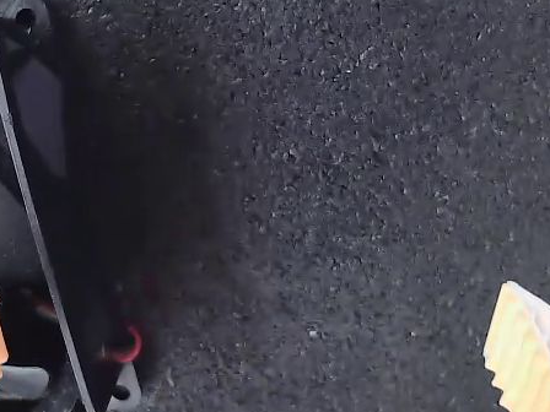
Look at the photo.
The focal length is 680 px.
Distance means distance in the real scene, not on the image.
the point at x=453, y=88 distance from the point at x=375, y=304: 0.049 meters
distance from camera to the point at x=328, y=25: 0.122 meters
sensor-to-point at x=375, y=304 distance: 0.142 meters
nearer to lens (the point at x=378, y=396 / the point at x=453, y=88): the point at x=453, y=88
